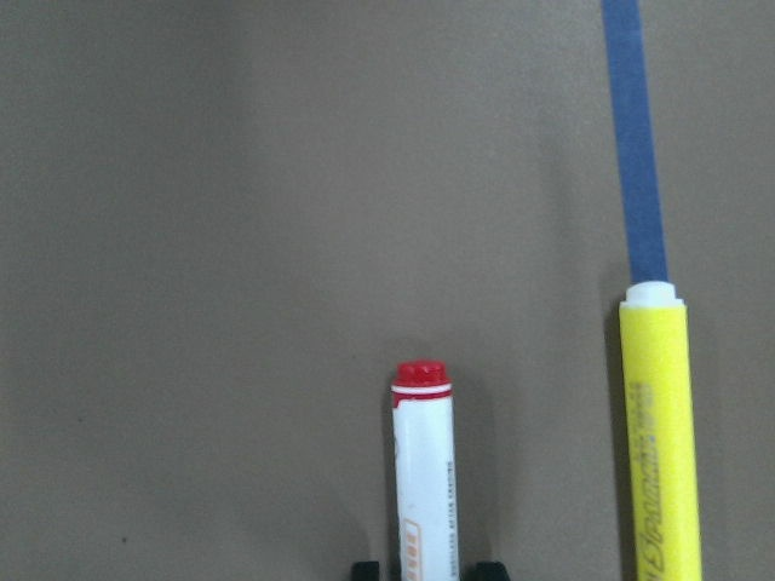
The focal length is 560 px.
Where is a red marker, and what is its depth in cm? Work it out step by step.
Pixel: (424, 483)
Opposite edges: (395, 472), (454, 470)
Apparent size = √((454 - 395)² + (472 - 470)²) = 59 px
Physical size ≈ 1.5 cm
Distance from the camera = focal length × physical size / apparent size = 560 × 1.5 / 59 = 14.2 cm
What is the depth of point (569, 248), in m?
0.153
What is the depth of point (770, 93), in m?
0.150
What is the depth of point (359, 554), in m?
0.155
